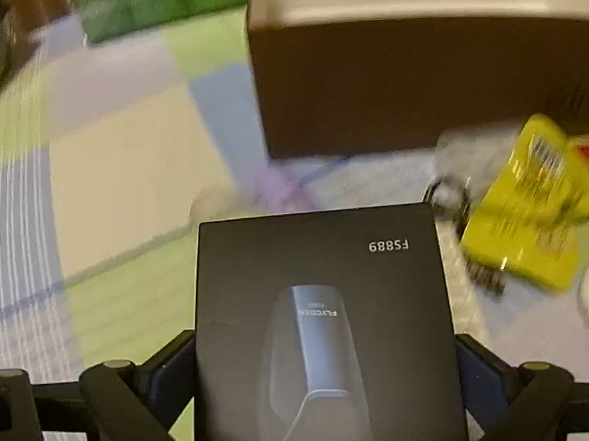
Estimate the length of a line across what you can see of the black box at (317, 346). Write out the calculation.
Actual span ~ 7.4 cm
Opposite edges: (196, 351), (454, 342)
Span in pixels = sqrt((454 - 196)**2 + (351 - 342)**2) = 258 px
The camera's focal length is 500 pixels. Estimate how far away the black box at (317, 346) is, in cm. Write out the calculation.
Depth = focal length * actual span / span in pixels = 500 * 7.4 / 258 = 14.3 cm
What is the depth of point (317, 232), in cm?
15.4
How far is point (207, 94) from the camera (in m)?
0.446
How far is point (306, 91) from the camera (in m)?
0.330
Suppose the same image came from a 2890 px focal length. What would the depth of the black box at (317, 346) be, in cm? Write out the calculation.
Depth = focal length * actual span / span in pixels = 2890 * 7.4 / 258 = 82.9 cm
